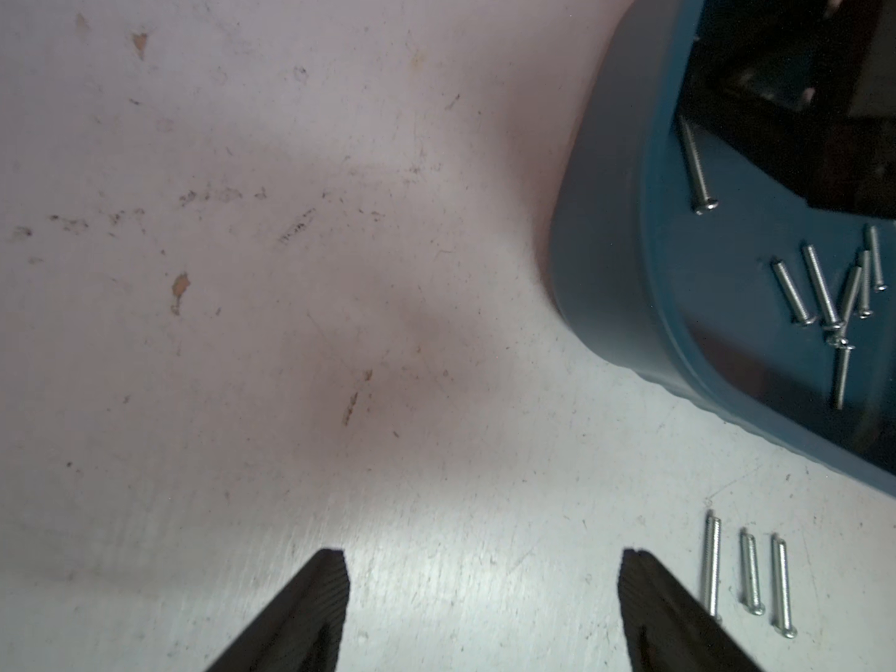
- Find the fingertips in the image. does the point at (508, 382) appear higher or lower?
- Higher.
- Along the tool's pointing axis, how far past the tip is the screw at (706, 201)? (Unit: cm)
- 12.4 centimetres.
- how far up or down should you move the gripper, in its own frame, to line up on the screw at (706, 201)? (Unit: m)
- 0.057 metres up.
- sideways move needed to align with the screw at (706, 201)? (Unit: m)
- 0.099 metres to the right.
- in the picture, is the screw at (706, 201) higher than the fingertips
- Yes.
